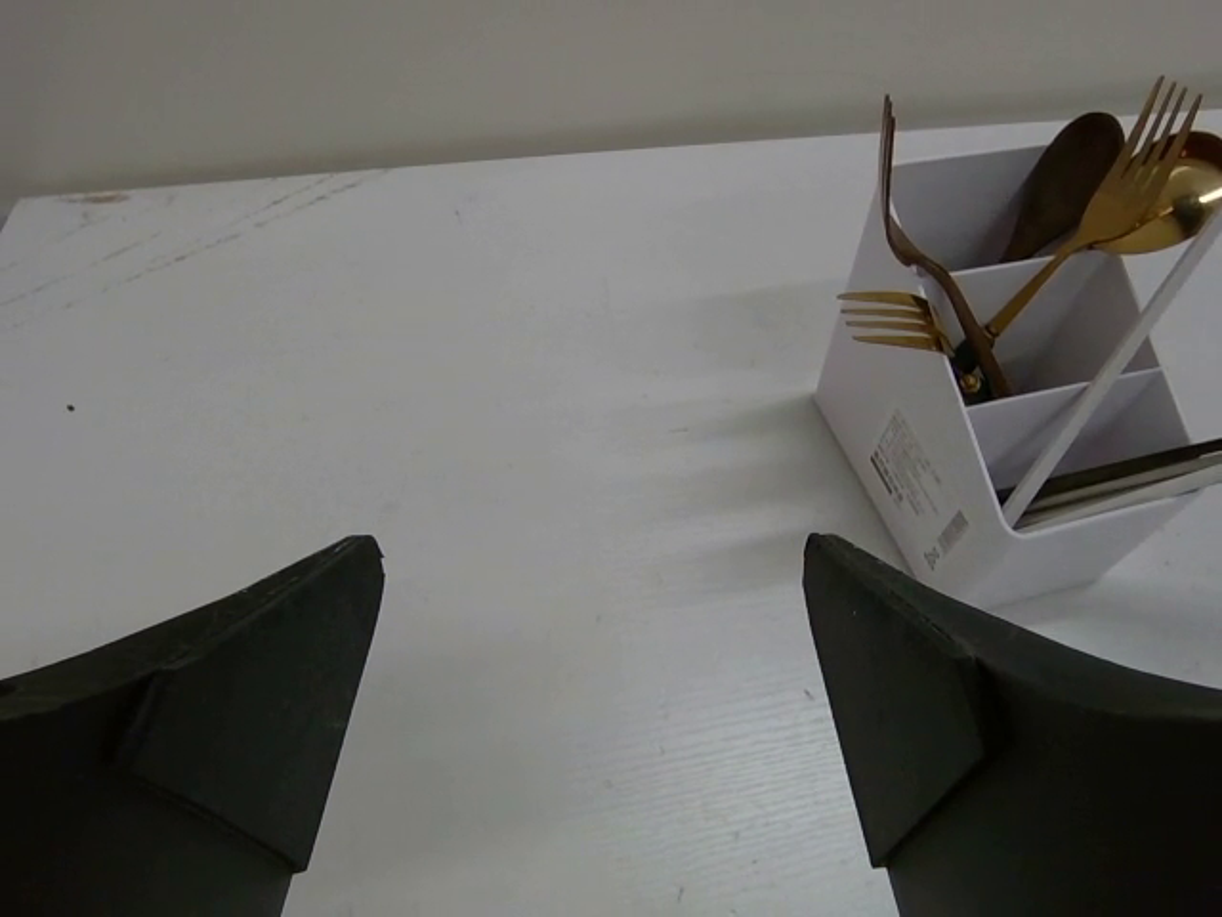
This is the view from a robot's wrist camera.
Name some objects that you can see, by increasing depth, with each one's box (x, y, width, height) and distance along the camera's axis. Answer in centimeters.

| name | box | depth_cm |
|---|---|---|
| gold fork | [838, 290, 143, 105] | 26.8 |
| gold fork | [983, 76, 220, 264] | 28.3 |
| white cutlery holder | [817, 147, 374, 461] | 30.8 |
| gold fork | [878, 96, 134, 301] | 31.1 |
| dark brown spoon | [1001, 113, 124, 151] | 31.2 |

